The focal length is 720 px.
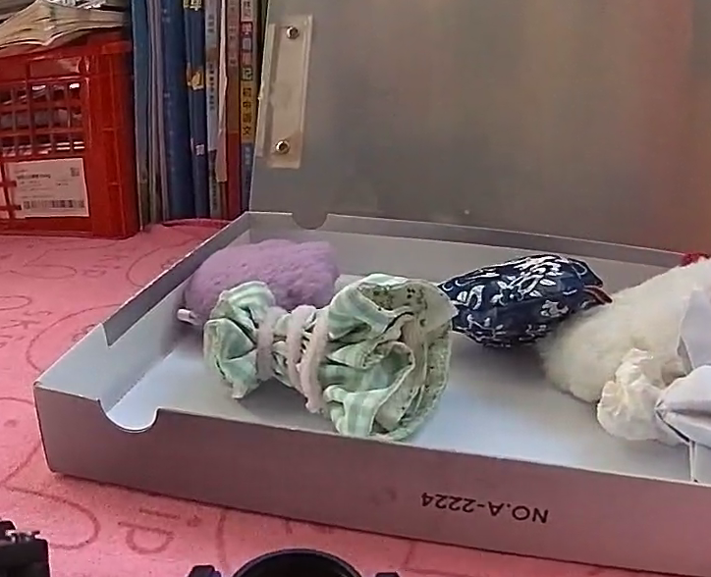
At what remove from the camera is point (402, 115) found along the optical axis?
1.444 ft

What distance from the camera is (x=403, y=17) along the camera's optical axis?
0.435m

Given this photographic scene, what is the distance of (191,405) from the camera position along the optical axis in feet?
0.904

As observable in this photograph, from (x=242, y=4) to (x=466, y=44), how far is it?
0.485 ft

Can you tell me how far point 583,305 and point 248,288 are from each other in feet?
0.440

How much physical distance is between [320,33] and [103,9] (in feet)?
0.464

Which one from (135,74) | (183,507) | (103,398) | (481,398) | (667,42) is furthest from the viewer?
(135,74)

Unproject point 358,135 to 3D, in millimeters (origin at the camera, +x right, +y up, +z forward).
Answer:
(3, 94, 443)

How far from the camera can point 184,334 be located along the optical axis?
332mm

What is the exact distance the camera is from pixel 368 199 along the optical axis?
0.445 metres

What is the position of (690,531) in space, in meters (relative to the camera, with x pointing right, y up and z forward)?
(0.100, -0.067, 0.190)

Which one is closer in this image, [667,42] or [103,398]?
[103,398]

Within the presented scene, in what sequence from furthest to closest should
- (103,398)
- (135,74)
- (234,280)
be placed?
(135,74)
(234,280)
(103,398)

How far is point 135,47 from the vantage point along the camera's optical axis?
459mm

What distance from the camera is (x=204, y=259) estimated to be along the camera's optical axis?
367mm

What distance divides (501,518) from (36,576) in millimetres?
133

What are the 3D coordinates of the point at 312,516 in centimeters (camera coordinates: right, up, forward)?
(-1.3, -6.9, 21.4)

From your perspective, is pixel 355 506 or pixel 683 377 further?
pixel 683 377

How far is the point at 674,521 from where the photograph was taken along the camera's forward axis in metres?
0.191

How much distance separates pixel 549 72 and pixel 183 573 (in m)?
0.355

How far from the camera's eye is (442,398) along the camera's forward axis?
0.944 feet

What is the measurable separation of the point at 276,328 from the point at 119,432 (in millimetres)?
76

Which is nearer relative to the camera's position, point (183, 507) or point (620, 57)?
point (183, 507)
